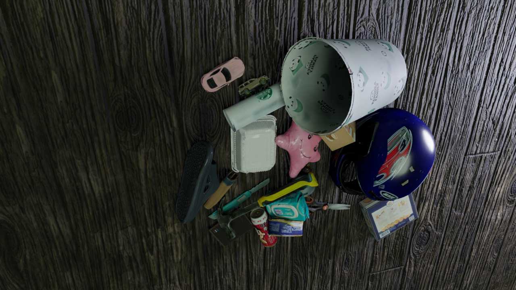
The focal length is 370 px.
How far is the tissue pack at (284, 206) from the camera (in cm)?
114.6
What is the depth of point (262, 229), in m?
1.169
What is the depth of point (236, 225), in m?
1.173
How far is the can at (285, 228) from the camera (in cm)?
118.3
